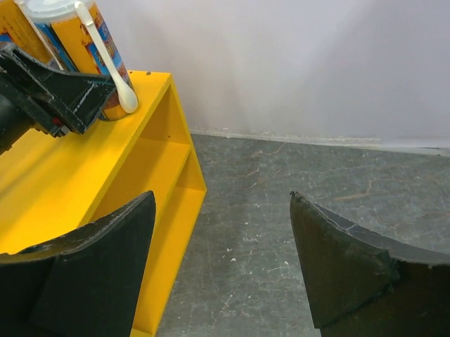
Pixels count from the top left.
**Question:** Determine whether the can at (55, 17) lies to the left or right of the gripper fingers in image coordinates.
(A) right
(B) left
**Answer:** B

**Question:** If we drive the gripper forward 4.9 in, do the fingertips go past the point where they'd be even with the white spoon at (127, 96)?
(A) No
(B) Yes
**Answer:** A

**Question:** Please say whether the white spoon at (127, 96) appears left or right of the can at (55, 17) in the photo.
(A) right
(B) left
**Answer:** A

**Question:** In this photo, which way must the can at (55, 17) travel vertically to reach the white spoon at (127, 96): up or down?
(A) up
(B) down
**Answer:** B

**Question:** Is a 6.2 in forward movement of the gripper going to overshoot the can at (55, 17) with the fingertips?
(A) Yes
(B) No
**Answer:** B

